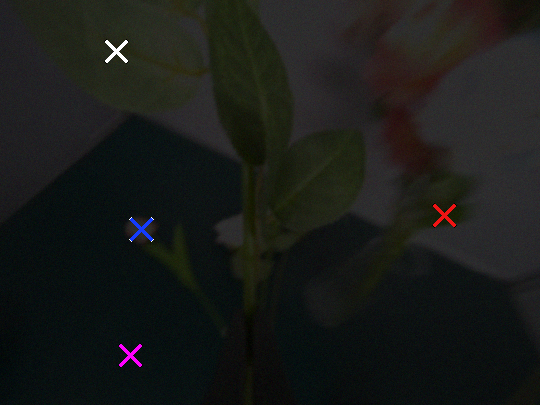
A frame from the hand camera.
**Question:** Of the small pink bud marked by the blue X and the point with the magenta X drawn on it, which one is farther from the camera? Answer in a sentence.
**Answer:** Ranking the point with the magenta X drawn on it and the small pink bud marked by the blue X by depth, the farther comes out as the small pink bud marked by the blue X.

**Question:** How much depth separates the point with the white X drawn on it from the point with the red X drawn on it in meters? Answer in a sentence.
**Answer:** How much farther the point with the red X drawn on it is than the point with the white X drawn on it from the camera: 0.176 meters.

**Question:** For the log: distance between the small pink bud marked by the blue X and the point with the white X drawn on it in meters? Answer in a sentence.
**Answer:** Straight-line distance, the small pink bud marked by the blue X to the point with the white X drawn on it: 0.393 meters.

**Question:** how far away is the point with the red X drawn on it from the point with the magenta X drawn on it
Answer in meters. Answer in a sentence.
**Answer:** The vector from the point with the magenta X drawn on it to the point with the red X drawn on it has a length of 0.409 meters.

